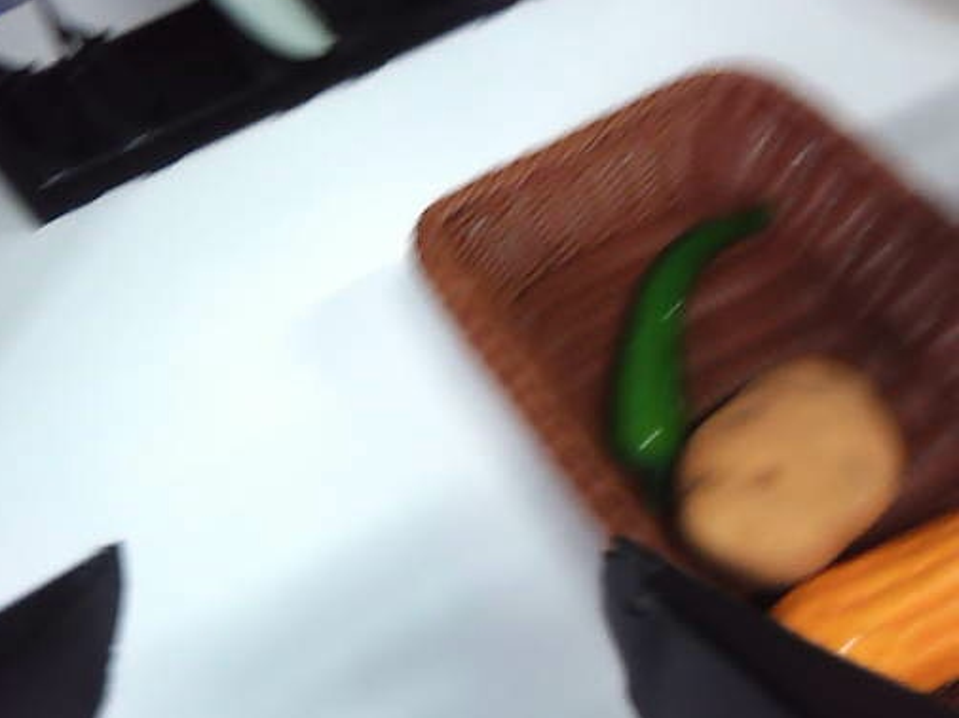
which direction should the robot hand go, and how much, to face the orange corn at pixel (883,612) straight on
right: 16.7 cm, down: 9.1 cm
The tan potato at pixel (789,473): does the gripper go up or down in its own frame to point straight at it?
down
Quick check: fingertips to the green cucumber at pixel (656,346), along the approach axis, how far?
24.0 cm
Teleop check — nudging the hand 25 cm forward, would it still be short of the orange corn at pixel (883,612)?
nope
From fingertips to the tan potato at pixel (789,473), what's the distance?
21.9 cm
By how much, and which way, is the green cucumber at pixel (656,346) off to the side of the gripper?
right: 12.5 cm
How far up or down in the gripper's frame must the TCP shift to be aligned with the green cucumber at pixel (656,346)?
down: 3.8 cm
